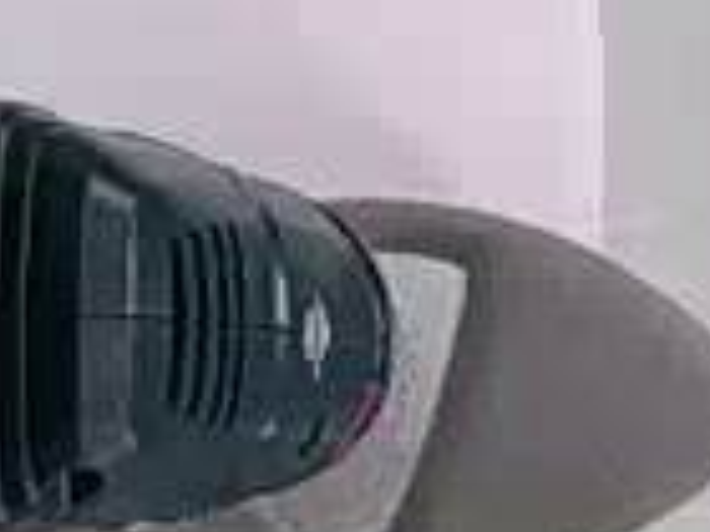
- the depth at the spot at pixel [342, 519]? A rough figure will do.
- ~38 cm.
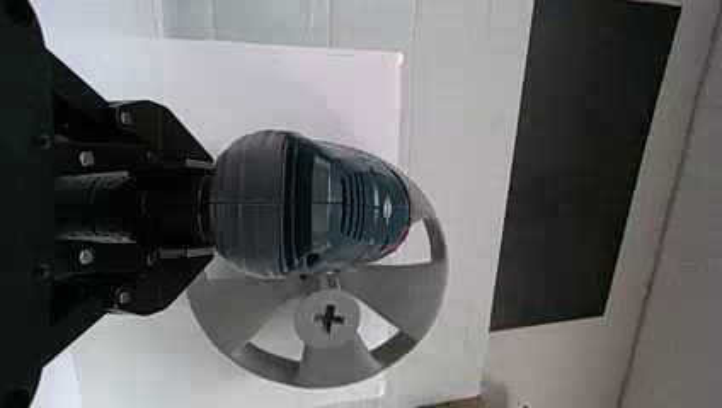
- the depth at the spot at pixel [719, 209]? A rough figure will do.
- ~135 cm.
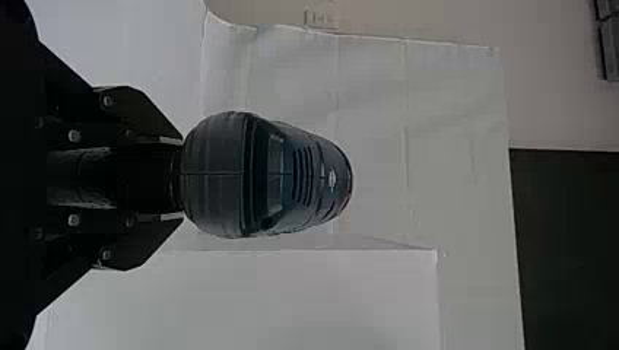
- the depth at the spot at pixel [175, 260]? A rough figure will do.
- ~33 cm.
